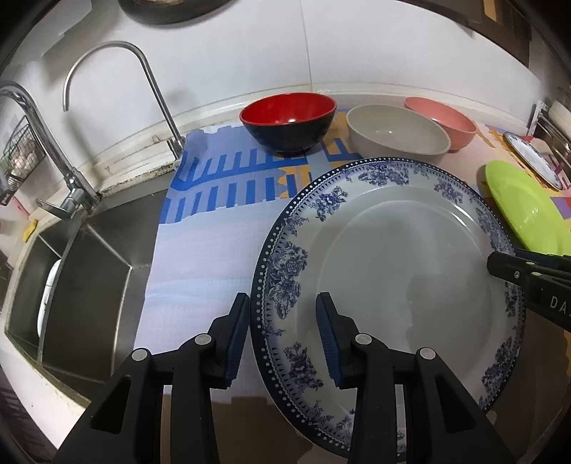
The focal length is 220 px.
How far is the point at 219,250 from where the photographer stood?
202 mm

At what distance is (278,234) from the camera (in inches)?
5.26

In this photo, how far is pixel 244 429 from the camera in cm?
10.9

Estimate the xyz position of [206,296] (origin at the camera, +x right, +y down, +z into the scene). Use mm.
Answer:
(-66, 46, 176)

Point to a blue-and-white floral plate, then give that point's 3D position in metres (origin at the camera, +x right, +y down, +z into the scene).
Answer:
[385,271], at (0.067, 0.019, 0.131)

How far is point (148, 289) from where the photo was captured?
0.195 metres

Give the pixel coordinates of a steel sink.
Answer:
[82, 286]

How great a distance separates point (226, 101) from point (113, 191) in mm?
289

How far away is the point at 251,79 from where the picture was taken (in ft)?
0.949

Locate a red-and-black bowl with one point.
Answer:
[287,121]

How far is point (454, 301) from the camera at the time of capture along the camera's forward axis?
4.48 inches

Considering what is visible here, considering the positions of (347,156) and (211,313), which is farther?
(347,156)

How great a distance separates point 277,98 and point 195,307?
11.37 inches

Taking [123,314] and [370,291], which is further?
[123,314]

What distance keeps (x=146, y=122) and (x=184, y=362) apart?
0.441 metres

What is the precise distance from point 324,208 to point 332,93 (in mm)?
294

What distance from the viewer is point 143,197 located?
0.314m

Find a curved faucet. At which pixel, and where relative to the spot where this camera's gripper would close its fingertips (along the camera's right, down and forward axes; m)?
[151, 78], offset (-0.174, -0.252, 0.058)

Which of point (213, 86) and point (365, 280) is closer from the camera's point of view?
point (365, 280)

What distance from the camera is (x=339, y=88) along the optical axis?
12.18 inches

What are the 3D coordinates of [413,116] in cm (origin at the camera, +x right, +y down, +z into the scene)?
(17.9, -17.3, 22.3)
